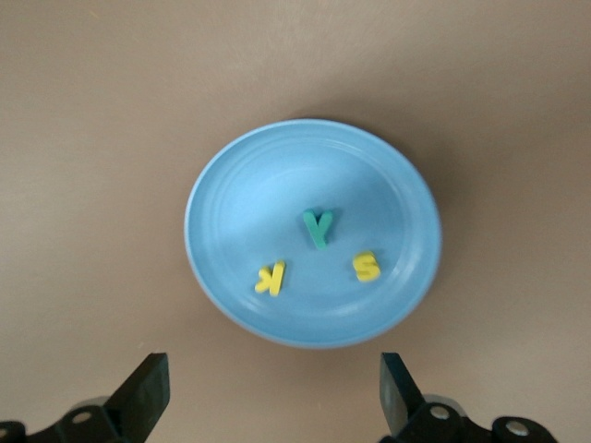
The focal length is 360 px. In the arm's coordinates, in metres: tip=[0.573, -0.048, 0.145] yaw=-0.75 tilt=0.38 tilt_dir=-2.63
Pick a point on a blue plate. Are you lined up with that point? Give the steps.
Blue plate: at (223, 185)
Where the gripper would land: (305, 228)
Gap right in the picture ≈ -0.064 m
Gap up in the picture ≈ 0.035 m
Picture right, in the arm's axes = (cos(yaw), sin(yaw)) = (cos(-0.75), sin(-0.75)) = (0.732, -0.682)
Picture up, in the arm's axes = (-sin(yaw), cos(yaw)) = (0.682, 0.732)
Move = gap right * picture right + gap up * picture up = -0.064 * (0.732, -0.682) + 0.035 * (0.682, 0.732) = (-0.023, 0.069) m
Goal = tip + move = (0.573, -0.048) + (-0.023, 0.069) = (0.550, 0.021) m
Distance to move = sqrt((-0.023)^2 + 0.069^2) = 0.073 m
Lined up (within 0.02 m)? 0.073 >= 0.02, so no
